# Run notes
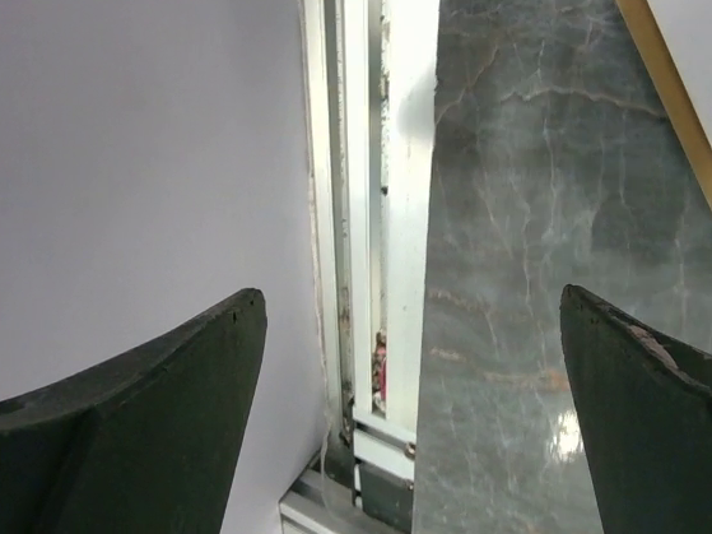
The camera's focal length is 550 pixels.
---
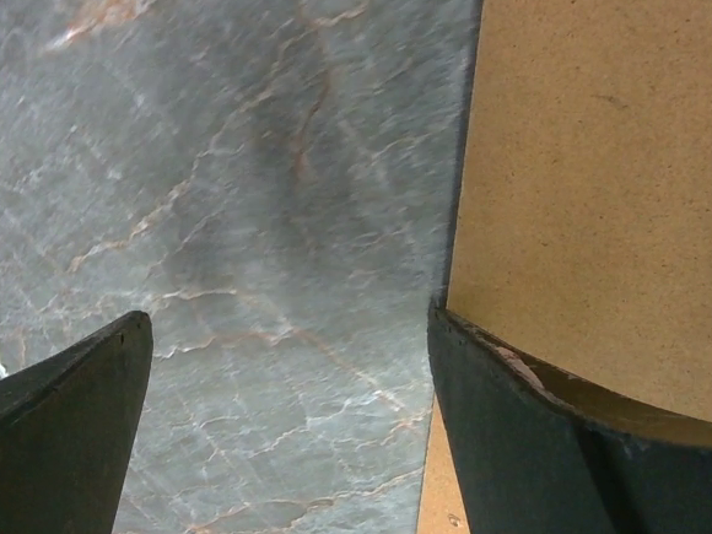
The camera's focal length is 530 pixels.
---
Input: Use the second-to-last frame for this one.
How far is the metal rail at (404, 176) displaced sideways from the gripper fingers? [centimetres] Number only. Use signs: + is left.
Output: 0.2
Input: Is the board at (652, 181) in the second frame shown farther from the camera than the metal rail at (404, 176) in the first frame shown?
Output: Nope.
